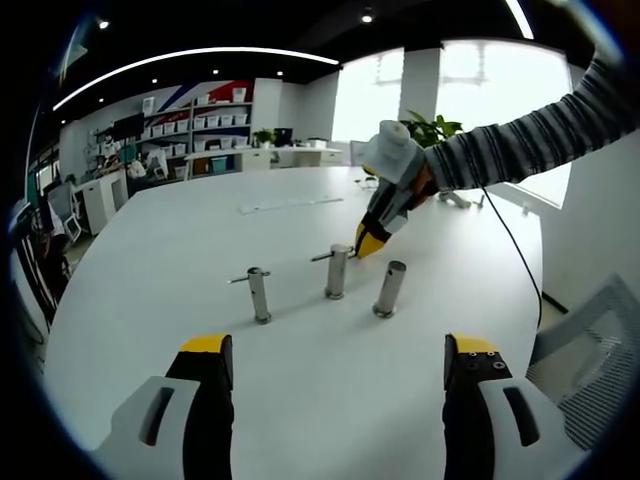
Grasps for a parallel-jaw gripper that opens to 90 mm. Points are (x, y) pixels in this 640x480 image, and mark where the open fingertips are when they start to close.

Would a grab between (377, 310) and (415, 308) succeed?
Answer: No

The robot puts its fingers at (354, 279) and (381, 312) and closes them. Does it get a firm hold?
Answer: No

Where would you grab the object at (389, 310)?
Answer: [[377, 275], [403, 305]]

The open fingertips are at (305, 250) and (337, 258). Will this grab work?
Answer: No

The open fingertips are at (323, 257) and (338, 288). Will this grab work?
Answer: Yes

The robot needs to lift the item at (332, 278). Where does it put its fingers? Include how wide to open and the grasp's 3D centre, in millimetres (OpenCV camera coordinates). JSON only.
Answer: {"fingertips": [[316, 266], [355, 276]], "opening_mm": 46, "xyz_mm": [3, 29, 238]}

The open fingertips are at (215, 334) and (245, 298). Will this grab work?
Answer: No

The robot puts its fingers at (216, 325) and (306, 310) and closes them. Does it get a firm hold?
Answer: No

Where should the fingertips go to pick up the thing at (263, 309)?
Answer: [[241, 314], [266, 282]]

